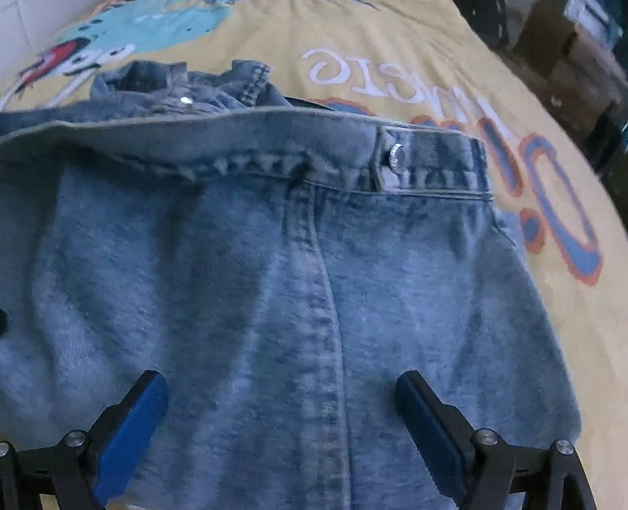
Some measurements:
Q: Estimate the distance from the camera to point (117, 248). Use millimeters. Tell me briefly.
A: That's 122 mm.
Q: how about the denim jacket seen at (271, 296), is it farther than 200 mm from the camera
Write 1 for yes and 0 for no.
A: 0
Q: Which is farther out, point (374, 259) or point (392, 357)? Tell me briefly.
A: Point (374, 259) is further away.
Q: Please verify whether the lens is less than 50 mm from point (415, 507). Write 1 for yes and 0 for no.
A: 0
Q: What is the depth value of point (72, 375)? Use millimeters. Tell me briefly.
A: It's roughly 91 mm from the lens.
Q: From the camera's point of view, which is nearer: point (481, 234) or point (42, 367)? Tell me briefly.
A: Point (42, 367), it seems.
Q: Can you measure point (392, 357) to the denim jacket seen at (271, 296)? Use millimeters. Tell me briefly.
A: Estimated: 57 mm.
Q: distance from point (415, 507) to point (481, 234)? Use millimeters. Tell me briefly.
A: They're about 152 mm apart.
